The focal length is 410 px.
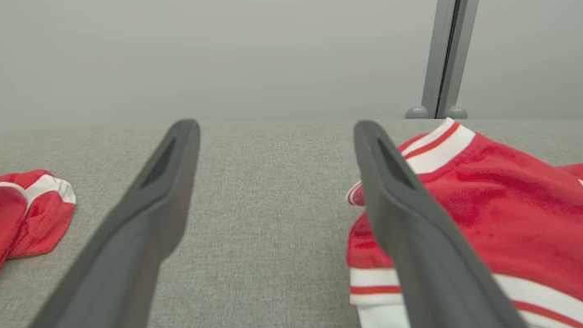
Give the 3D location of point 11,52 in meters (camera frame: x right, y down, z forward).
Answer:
(-0.492, -0.192, 0.679)

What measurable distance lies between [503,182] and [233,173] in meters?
0.205

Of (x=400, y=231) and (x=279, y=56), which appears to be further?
(x=279, y=56)

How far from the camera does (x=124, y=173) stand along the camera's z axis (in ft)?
1.138

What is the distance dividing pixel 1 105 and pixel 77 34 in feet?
0.737

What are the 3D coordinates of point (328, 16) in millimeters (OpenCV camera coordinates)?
(61, -239, 638)

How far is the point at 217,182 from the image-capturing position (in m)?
0.335

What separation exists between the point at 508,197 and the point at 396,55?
20.11 inches

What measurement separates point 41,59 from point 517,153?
0.749m

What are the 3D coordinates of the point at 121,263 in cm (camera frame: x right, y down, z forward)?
(-2.8, 1.6, 6.9)

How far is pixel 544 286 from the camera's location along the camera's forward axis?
0.609 feet

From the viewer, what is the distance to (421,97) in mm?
722

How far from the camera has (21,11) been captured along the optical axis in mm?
636

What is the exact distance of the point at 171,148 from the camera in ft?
0.302

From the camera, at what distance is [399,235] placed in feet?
0.261

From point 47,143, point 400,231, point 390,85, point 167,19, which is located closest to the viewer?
point 400,231

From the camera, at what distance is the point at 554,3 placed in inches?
24.56

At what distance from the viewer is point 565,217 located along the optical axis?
20.3 centimetres

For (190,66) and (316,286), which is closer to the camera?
(316,286)

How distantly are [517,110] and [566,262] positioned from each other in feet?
2.073

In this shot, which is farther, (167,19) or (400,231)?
(167,19)

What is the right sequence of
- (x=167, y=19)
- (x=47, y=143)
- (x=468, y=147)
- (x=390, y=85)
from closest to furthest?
(x=468, y=147)
(x=47, y=143)
(x=167, y=19)
(x=390, y=85)

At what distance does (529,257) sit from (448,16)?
0.551m
